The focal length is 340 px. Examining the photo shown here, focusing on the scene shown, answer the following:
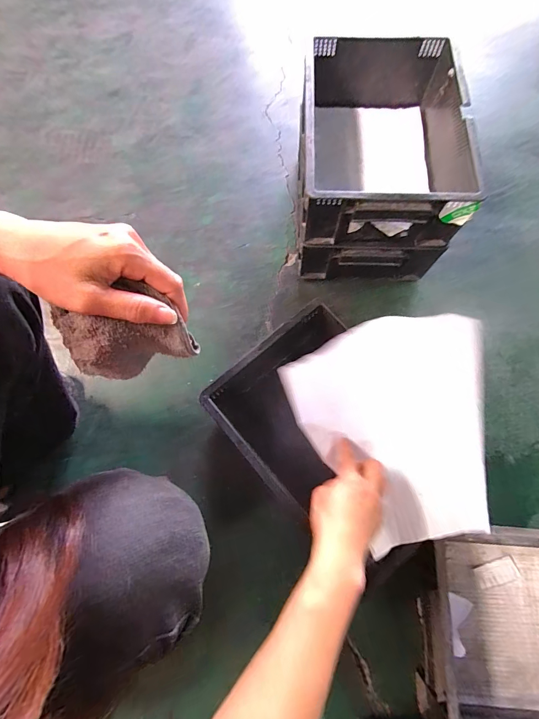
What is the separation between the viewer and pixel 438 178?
22.59 inches

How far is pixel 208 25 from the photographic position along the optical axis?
91.7 cm

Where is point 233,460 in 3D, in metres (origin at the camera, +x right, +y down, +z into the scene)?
(-0.060, 0.171, 0.580)

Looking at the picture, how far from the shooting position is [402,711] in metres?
0.464

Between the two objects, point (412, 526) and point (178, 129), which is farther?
point (178, 129)

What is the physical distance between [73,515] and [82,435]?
406 mm

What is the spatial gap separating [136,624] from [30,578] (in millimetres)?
71

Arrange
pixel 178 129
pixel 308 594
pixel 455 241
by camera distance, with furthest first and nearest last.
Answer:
pixel 178 129
pixel 455 241
pixel 308 594

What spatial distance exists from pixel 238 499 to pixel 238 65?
103.9 centimetres

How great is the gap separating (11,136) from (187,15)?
1.933 ft

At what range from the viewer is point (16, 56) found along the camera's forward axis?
923mm

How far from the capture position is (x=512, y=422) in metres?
0.595

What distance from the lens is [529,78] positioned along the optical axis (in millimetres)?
882

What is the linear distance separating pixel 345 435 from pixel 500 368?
367 mm

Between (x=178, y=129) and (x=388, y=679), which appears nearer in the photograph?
(x=388, y=679)

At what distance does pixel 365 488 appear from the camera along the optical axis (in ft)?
1.189

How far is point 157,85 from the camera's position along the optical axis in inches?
34.48

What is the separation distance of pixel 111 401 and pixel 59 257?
0.453m

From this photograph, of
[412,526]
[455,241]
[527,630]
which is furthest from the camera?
[455,241]

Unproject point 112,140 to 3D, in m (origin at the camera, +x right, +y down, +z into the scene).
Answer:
(-0.370, -0.516, 0.810)

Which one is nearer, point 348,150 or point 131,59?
point 348,150

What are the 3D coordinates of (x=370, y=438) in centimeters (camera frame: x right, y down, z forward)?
(13.0, 10.2, 44.2)

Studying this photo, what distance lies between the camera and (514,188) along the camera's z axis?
75.6cm
